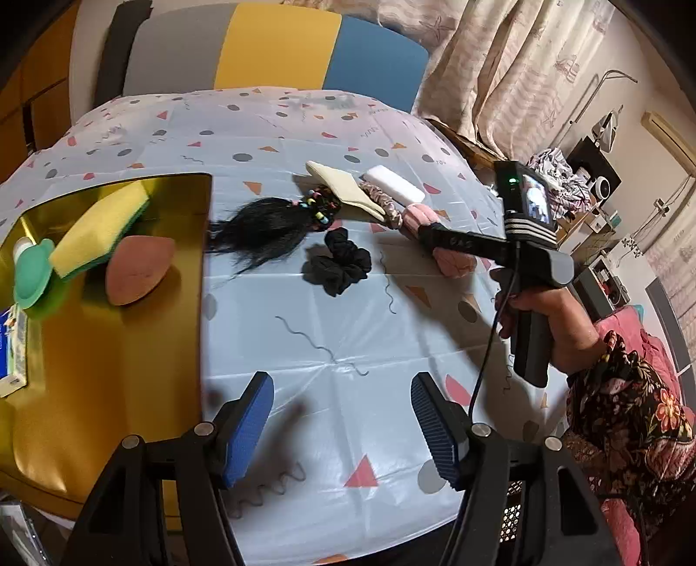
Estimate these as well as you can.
**Question:** Quick one: depth of pixel (202, 226)? (Unit: mm) Leave out the unit.
**Answer:** 240

**Question:** How far is pixel (271, 486) from me, looking through this camera? (Unit: mm) Leave out the unit.
**Answer:** 139

**Question:** Find the depth of pixel (305, 105). (Unit: mm) Leave out the unit.
**Answer:** 604

**Question:** As seen in the photo, which lies farther from the camera: pixel (299, 347) or pixel (319, 442)?
**Answer:** pixel (299, 347)

**Question:** How far is pixel (162, 345) from me, looking through this camera? (Unit: mm) Leave out the unit.
**Answer:** 168

**Question:** What's the range from the camera to pixel (352, 170)? (Unit: mm) Leave out the unit.
**Answer:** 411

